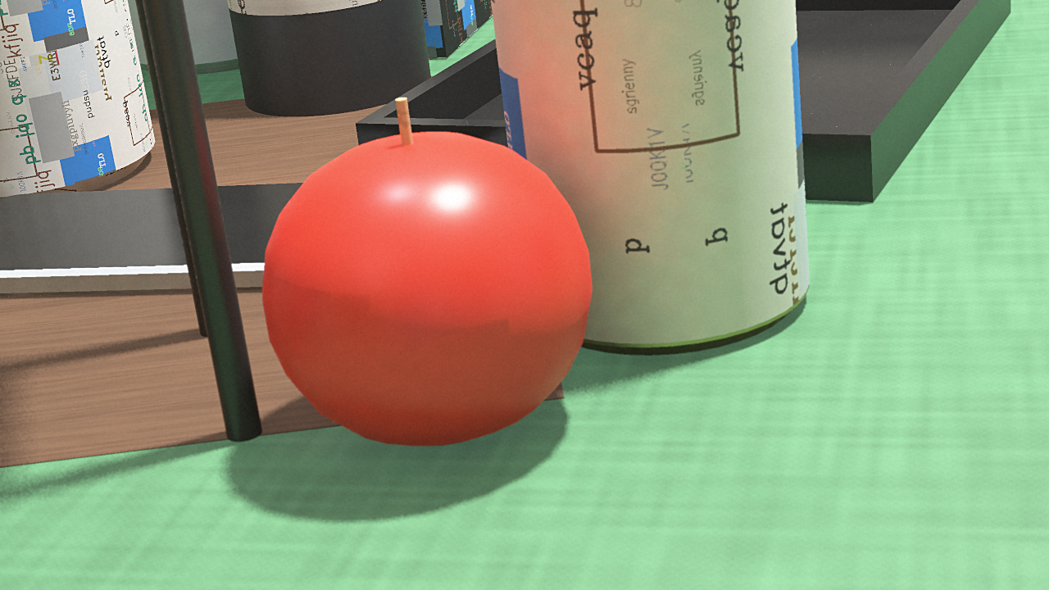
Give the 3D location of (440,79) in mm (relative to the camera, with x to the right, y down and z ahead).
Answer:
(-30, -77, 615)

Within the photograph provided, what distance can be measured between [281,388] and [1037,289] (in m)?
0.19

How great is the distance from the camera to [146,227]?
534 millimetres

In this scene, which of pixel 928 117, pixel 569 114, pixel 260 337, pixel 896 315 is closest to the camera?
pixel 569 114

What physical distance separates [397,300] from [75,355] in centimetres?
14.9

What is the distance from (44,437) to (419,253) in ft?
0.40

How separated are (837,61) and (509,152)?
29.7 cm

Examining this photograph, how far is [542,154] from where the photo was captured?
0.41 metres

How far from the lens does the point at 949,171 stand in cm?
52.7

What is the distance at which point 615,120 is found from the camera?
1.305 feet

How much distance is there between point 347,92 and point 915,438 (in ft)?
1.14

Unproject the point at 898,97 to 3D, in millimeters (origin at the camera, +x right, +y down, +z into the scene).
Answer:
(116, -61, 532)

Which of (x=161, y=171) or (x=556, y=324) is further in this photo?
(x=161, y=171)

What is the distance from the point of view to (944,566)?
321 mm

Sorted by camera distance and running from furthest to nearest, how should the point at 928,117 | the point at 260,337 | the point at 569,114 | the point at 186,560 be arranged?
the point at 928,117 → the point at 260,337 → the point at 569,114 → the point at 186,560

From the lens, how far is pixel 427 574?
33.9 cm

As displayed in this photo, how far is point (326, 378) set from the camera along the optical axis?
0.36 meters

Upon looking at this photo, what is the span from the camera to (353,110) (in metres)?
0.67

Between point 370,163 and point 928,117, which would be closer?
point 370,163

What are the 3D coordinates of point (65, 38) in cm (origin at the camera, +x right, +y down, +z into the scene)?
(-15.5, -8.6, 58.1)

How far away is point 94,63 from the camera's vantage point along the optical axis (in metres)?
0.59

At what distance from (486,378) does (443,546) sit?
0.04m
